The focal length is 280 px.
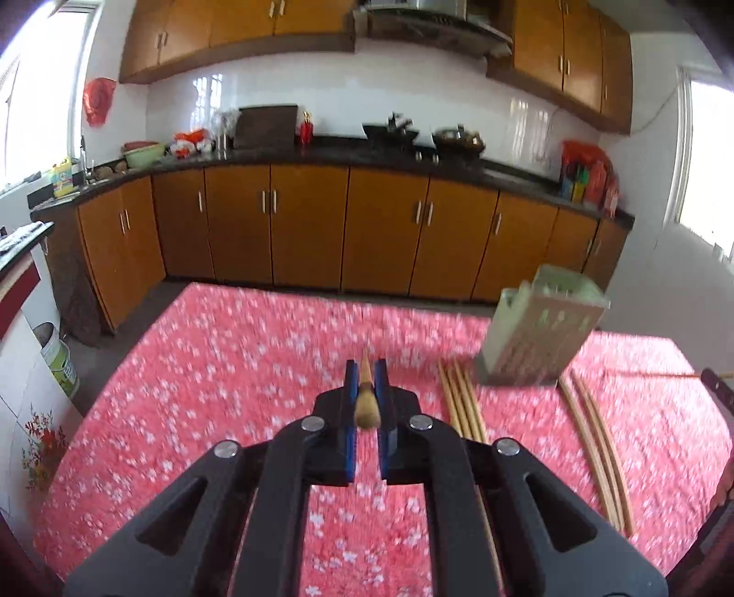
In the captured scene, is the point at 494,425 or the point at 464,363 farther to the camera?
the point at 464,363

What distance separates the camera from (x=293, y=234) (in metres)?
1.410

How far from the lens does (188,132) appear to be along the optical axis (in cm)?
152.0

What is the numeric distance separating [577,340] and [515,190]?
4.218ft

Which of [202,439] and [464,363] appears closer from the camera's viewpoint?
[202,439]

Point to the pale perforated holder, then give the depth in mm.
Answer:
(542, 331), 270 mm

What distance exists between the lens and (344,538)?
16.5cm

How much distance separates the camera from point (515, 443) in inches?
2.56

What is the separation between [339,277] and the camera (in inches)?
61.37

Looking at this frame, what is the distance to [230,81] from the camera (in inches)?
53.49

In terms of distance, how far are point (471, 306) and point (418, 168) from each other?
2.974 ft

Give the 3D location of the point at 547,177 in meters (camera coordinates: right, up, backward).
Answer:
(1.419, 0.952, -1.716)

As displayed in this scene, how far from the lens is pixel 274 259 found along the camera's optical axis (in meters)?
1.488

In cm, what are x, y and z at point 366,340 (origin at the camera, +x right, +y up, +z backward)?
(0.0, -5.5, -37.5)

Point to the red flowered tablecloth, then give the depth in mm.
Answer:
(207,391), 267 mm

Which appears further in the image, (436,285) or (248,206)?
(436,285)

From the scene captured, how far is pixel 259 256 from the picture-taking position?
4.841ft

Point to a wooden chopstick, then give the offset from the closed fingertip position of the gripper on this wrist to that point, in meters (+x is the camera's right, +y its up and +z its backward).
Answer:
(366,400), offset (0.000, -0.008, 0.014)

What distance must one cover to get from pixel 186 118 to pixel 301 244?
1.471 m

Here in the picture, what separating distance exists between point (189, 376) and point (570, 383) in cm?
52.5
